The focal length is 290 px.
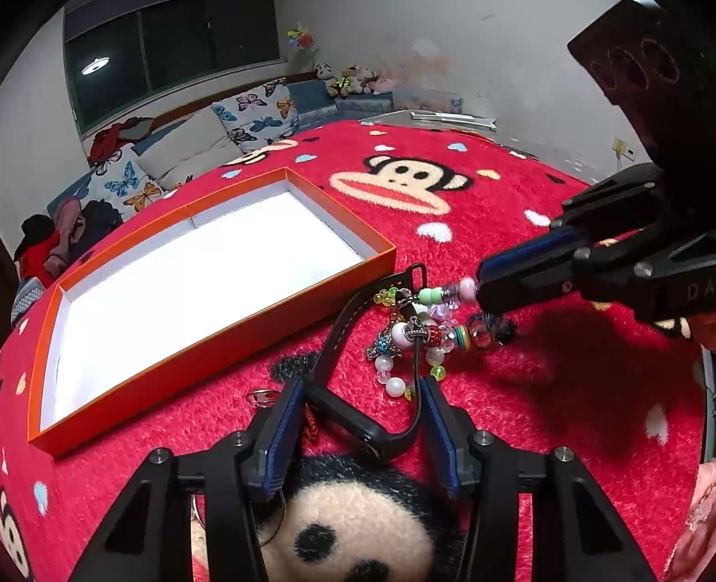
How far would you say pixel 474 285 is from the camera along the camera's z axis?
0.131 metres

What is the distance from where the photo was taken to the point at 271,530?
86 millimetres

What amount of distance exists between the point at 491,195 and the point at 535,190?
7.7 cm

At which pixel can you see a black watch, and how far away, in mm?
[361, 427], 96 mm

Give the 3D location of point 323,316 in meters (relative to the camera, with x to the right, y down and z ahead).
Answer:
(-0.021, 0.015, 0.168)

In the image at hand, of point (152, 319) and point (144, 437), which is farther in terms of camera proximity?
point (152, 319)

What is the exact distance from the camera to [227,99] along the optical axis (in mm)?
1373

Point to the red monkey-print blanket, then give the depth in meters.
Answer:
[500,395], 0.127 meters

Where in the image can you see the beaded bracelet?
[421,330]

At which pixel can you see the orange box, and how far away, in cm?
[213, 344], 12.8 cm

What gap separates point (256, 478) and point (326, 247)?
0.179m

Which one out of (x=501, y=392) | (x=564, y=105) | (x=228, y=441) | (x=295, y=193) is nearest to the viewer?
(x=228, y=441)

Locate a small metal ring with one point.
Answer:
[262, 397]

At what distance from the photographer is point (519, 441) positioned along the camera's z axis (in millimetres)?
107

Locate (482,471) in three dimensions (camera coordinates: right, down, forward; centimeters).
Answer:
(3.4, 4.9, 6.0)

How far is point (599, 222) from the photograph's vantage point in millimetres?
98

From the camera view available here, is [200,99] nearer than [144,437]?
No

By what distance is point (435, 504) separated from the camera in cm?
9.3

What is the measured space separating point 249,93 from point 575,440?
2.130m

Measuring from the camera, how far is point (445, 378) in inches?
5.45

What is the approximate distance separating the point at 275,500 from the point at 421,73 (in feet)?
7.399

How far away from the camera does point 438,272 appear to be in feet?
0.653
